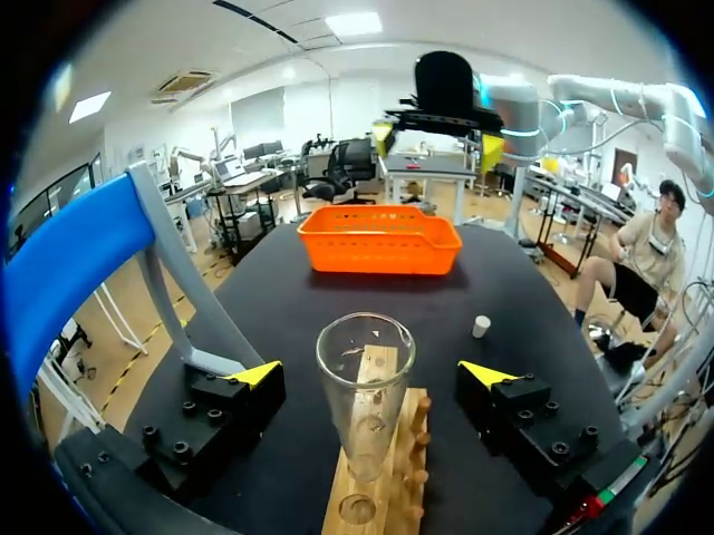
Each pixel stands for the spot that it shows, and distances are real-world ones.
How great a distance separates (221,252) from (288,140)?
12.019ft

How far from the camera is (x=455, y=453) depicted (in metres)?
0.18

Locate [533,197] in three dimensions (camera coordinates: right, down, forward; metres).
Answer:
(3.609, -1.771, 4.025)

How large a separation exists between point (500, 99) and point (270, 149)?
5743 mm

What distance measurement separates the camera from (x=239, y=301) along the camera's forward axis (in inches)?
15.11

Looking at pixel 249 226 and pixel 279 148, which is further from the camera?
pixel 279 148

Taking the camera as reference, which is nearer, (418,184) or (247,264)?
(247,264)

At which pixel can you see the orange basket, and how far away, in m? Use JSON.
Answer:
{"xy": [379, 246], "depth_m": 0.400}

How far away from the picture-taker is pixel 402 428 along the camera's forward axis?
0.649 feet

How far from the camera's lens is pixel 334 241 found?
402 mm

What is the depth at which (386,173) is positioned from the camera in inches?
60.43

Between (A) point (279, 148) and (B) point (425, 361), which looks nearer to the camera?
(B) point (425, 361)

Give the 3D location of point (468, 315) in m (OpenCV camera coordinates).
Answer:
(0.155, 0.058, 0.343)

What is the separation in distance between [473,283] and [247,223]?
2373 mm

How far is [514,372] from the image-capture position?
0.813ft

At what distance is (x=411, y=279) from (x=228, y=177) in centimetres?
203.1

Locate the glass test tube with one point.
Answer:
(364, 428)

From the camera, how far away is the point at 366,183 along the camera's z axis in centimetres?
373.9

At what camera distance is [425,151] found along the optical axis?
125.16 inches

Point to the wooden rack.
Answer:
(393, 490)

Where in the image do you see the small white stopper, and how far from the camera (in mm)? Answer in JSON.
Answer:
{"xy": [482, 326], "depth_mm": 291}
